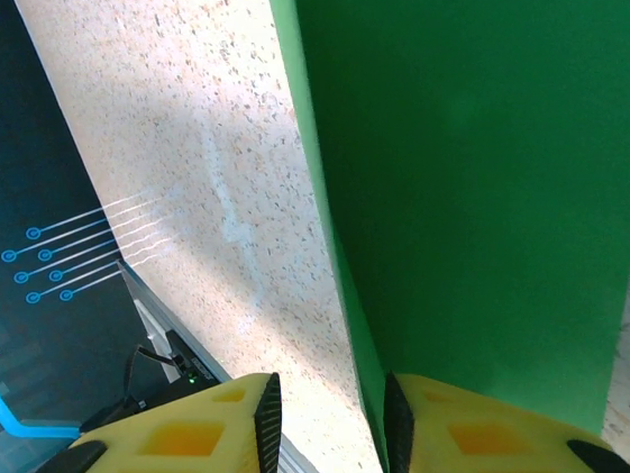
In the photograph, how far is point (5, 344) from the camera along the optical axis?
0.648 metres

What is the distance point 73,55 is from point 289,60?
1.068ft

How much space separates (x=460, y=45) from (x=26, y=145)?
65.6cm

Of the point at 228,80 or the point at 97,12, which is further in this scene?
the point at 97,12

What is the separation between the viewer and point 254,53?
0.521ft

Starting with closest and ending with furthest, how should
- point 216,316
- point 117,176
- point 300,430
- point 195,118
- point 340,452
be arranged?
point 195,118 < point 340,452 < point 300,430 < point 216,316 < point 117,176

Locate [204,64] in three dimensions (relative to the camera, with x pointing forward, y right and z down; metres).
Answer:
(0.193, -0.048, -0.076)

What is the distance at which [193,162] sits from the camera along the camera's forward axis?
0.831 ft

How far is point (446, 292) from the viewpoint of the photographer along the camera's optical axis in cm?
12.9

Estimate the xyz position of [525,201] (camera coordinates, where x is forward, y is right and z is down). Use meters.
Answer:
(0.097, 0.047, -0.008)

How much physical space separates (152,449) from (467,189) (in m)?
0.087

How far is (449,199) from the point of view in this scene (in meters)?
0.114

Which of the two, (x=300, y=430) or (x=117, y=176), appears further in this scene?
(x=117, y=176)

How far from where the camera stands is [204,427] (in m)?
0.071

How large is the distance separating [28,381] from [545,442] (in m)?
0.803

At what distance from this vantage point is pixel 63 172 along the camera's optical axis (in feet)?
2.060

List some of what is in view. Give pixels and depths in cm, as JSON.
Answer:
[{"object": "paper", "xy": [482, 181], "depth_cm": 10.4}, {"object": "table", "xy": [191, 181], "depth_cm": 27.1}]

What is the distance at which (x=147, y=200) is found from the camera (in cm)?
38.0
